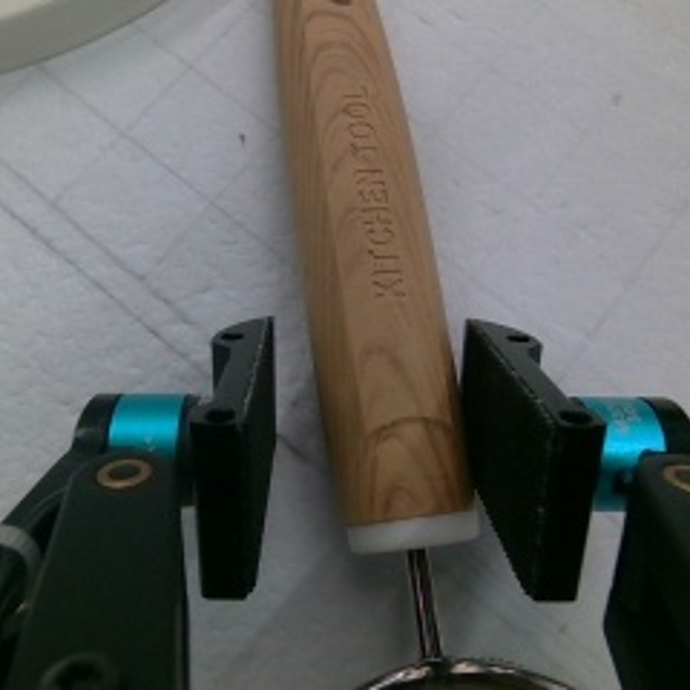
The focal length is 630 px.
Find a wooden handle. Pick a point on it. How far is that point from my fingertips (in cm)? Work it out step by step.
Where the fingertips would meet: pixel (364, 386), depth ~ 11.4 cm
Wooden handle: pixel (380, 340), depth ~ 9.6 cm
Forward = object depth - fingertip depth = 9.6 - 11.4 = -1.8 cm
Right of the fingertips ~ 0.1 cm
Down from the fingertips ~ -0.8 cm
Distance = sqrt(forward**2 + right**2 + down**2) = sqrt((-1.8)**2 + 0.1**2 + (-0.8)**2) = 2.0 cm
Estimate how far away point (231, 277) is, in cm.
11.9
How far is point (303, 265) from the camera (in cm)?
10.6
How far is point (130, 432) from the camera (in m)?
0.076
